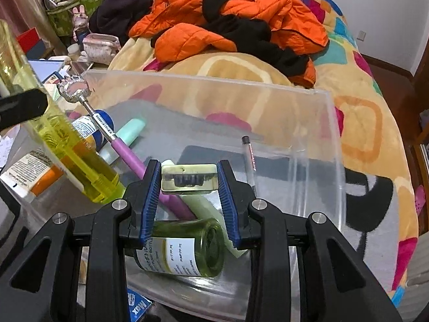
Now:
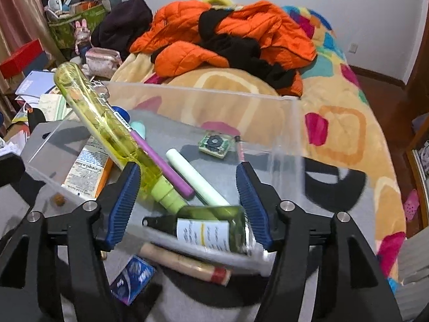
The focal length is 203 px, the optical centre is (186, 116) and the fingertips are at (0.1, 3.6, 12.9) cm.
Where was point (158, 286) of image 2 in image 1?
[156, 318]
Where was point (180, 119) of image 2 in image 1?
[182, 110]
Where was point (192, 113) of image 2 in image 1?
[195, 103]
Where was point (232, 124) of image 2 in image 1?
[241, 116]
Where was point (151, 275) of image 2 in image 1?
[147, 307]
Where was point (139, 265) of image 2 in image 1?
[133, 296]
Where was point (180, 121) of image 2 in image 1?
[183, 112]
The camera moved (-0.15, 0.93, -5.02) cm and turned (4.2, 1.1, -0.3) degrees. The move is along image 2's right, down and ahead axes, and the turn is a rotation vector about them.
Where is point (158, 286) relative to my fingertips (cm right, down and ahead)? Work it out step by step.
In image 1: (156, 318)
Lens distortion: too large to triangulate
Estimated depth ≈ 13.5 cm
Right of the camera ≈ -2.5 cm
Down from the camera ≈ 15.6 cm
From the fingertips = (right, down, depth) - fingertips = (-2.5, 15.6, 13.5) - (0.1, 3.6, 12.9) = (-2.6, 12.0, 0.6) cm
If I closed now, would that point be between the fingertips? no
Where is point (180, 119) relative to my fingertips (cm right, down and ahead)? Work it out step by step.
In image 1: (182, 110)
Lens distortion: small
Without the rotation = (182, 110) rotated by (-4.2, -1.1, 0.3) degrees = (178, 125)
Shift in y = 125 - 119 = 6 px, too small to triangulate
Estimated depth ≈ 25.5 cm
Right of the camera = (x - centre x) × depth / focal length = (180 - 186) × 25.5 / 203 = -0.8 cm
Down from the camera = (y - centre y) × depth / focal length = (119 - 116) × 25.5 / 203 = 0.4 cm
From the fingertips = (right, down, depth) - fingertips = (-0.8, 0.4, 25.5) - (0.1, 3.6, 12.9) = (-0.9, -3.2, 12.6) cm
If I closed now, would that point be between the fingertips? no
